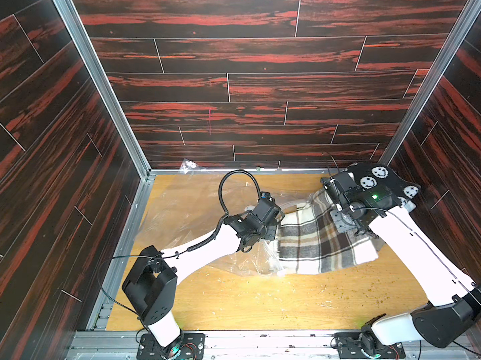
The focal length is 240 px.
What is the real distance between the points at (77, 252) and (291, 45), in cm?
96.4
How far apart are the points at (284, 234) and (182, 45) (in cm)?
75.3
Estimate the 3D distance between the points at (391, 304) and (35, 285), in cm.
106.7
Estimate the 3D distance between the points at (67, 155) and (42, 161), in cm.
9.8
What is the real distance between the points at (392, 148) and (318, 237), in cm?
59.6
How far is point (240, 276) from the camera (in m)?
0.879
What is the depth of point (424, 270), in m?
0.437
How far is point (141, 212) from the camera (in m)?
1.089
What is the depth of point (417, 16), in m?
0.748
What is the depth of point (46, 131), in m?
0.669
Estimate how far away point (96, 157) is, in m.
0.884
